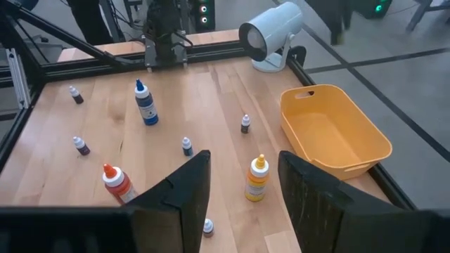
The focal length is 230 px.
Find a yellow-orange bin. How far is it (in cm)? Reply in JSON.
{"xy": [338, 140], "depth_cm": 49.1}
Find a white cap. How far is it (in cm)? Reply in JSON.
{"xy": [209, 228], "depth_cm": 35.1}
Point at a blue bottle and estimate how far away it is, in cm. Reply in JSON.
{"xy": [144, 99], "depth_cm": 48.2}
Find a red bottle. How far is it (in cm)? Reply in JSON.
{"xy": [116, 179], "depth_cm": 33.5}
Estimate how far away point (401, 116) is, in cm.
171.4
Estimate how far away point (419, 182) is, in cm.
132.9
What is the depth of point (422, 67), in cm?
216.0
